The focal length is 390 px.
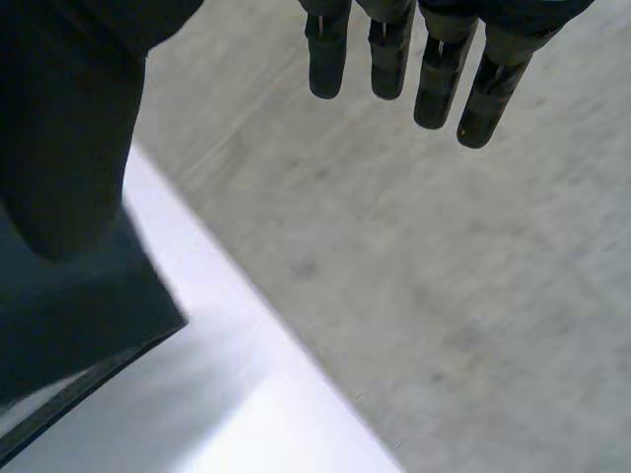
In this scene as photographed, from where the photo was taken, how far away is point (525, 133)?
43.6 centimetres

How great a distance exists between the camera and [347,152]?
48.5cm

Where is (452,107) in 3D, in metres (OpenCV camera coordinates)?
(0.165, -0.148, 0.455)

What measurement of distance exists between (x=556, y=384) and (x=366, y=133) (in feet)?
1.181

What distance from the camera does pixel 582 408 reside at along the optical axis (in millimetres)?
421

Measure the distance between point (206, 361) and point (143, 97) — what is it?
0.414 metres

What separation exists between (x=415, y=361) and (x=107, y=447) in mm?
353

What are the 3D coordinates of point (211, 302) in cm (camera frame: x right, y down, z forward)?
(-10.3, 7.0, 39.6)

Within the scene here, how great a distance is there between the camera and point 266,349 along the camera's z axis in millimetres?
415

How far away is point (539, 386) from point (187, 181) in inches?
19.78

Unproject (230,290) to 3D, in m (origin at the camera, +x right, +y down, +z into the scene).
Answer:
(-0.095, 0.066, 0.450)

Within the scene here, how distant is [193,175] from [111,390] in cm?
35.6

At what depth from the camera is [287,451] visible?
0.318 m

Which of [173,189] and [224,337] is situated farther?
[173,189]

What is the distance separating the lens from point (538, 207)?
1.417 feet

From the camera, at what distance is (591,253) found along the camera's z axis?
0.419 meters

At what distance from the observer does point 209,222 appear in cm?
52.9

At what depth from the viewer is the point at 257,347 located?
40.2 cm

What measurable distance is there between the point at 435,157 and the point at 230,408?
34.7 cm

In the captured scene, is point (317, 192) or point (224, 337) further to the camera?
point (317, 192)
